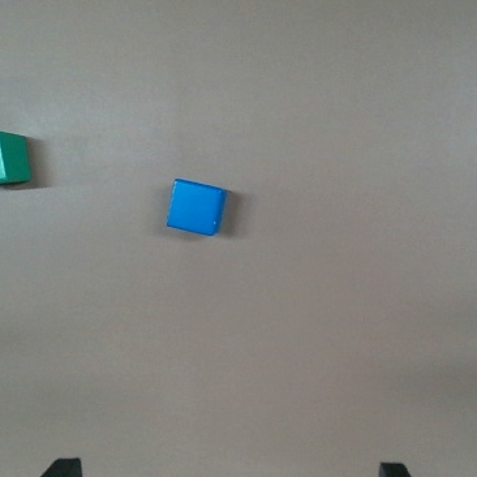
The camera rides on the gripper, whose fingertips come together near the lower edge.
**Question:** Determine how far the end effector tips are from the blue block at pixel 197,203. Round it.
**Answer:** 0.39 metres.

